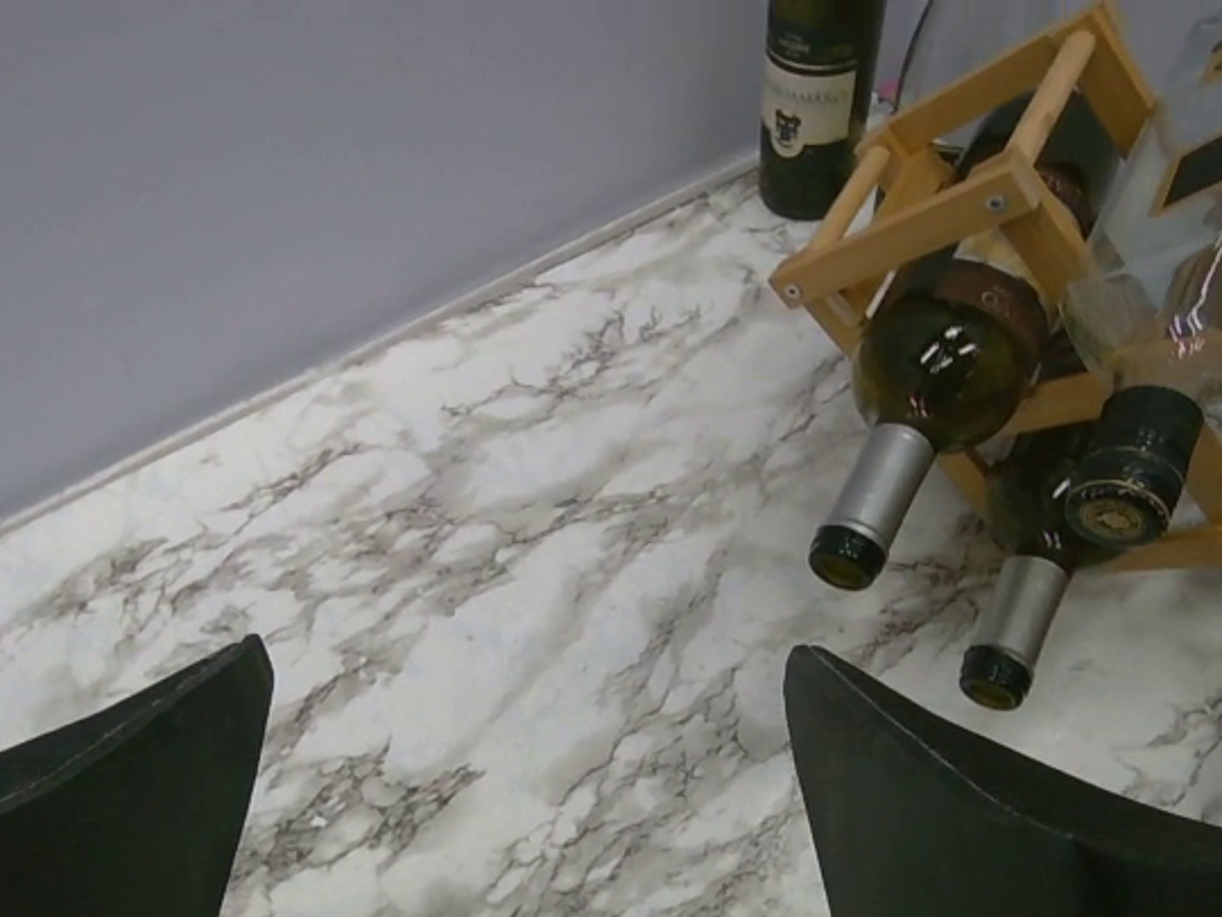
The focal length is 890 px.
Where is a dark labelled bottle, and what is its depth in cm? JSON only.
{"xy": [1028, 481], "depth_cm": 42.3}
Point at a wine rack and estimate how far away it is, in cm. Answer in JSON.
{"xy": [833, 281], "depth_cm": 40.9}
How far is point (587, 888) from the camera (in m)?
0.44
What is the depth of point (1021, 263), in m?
0.37
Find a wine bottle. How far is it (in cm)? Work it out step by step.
Location: (822, 44)
Edge pixels: (764, 104), (868, 111)
Size in pixels = √((868 − 764)² + (111 − 104)²) = 104 px
Real size ≈ 7.1 cm
Depth = focal length × real size / size in pixels = 890 × 7.1 / 104 = 60.8 cm
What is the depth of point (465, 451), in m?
0.60
